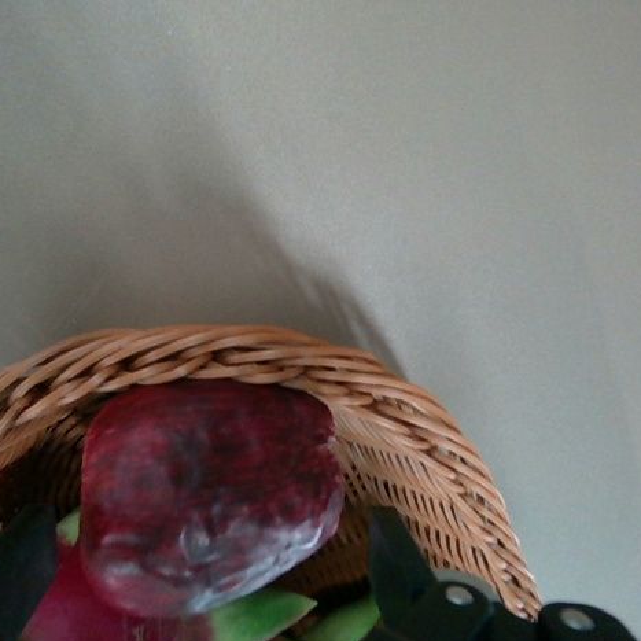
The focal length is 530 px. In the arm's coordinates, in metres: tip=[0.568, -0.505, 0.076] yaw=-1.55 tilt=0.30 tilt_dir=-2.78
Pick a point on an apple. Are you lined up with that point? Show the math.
Apple: pixel (209, 490)
Going straight down, the gripper lands at: (212, 536)
Error right in the picture ≈ -0.001 m
Error up in the picture ≈ 0.022 m
Picture right, in the arm's axes = (cos(yaw), sin(yaw)) = (cos(-1.55), sin(-1.55)) = (0.021, -1.000)
Picture up, in the arm's axes = (-sin(yaw), cos(yaw)) = (1.000, 0.021)
Move = error right × picture right + error up × picture up = -0.001 × (0.021, -1.000) + 0.022 × (1.000, 0.021) = (0.022, 0.001) m
Goal = tip + move = (0.568, -0.505) + (0.022, 0.001) = (0.590, -0.504) m
Distance to move = √(0.022² + 0.001²) = 0.022 m
Lined up (within 0.02 m)? 0.022 ≥ 0.02, so no
